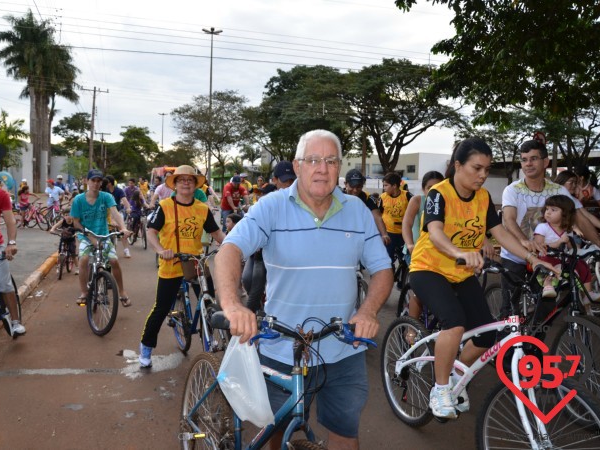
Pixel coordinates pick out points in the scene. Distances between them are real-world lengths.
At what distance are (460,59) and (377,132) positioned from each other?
24.3m

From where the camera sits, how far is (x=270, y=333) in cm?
222

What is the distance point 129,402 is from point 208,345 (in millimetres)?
796

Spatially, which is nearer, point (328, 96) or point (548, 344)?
point (548, 344)

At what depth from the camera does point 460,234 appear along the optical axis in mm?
3657

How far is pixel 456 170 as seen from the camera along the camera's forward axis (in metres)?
3.63

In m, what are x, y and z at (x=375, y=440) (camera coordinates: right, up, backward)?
(0.53, -1.52, -3.83)

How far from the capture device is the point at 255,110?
44.4 metres

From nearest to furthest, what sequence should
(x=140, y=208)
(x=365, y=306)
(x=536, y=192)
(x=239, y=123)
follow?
(x=365, y=306) < (x=536, y=192) < (x=140, y=208) < (x=239, y=123)

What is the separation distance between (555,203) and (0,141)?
36031 millimetres

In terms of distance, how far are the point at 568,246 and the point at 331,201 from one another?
9.98 ft

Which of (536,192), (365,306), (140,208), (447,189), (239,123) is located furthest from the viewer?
(239,123)

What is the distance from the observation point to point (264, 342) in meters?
2.64

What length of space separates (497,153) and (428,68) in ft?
52.0

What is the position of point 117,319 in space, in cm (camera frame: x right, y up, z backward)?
(-235, -122, -688)

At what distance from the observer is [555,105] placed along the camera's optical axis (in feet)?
35.1

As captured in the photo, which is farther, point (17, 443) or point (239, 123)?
point (239, 123)

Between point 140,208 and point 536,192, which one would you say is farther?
point 140,208

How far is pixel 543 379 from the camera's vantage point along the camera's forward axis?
2.68 meters

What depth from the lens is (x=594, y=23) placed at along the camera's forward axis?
30.4ft

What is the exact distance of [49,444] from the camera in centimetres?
364

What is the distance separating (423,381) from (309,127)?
1263 inches

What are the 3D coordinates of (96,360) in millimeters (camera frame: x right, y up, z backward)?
(-2042, -1359, -5351)
